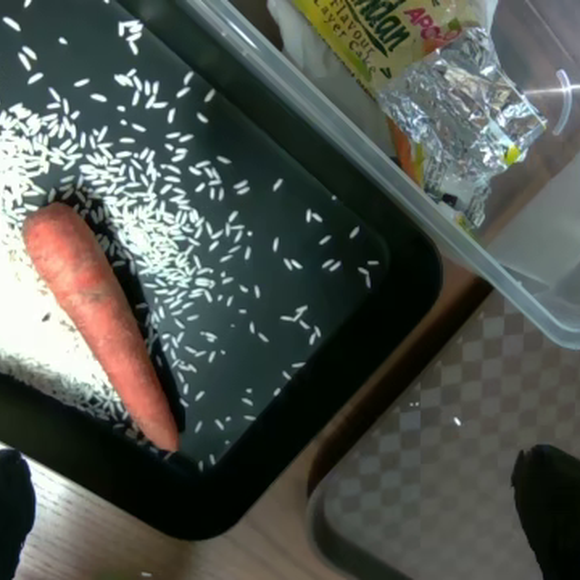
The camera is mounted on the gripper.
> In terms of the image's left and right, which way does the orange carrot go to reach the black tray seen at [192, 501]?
right
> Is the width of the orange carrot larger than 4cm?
nope
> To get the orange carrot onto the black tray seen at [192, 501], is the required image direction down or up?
down
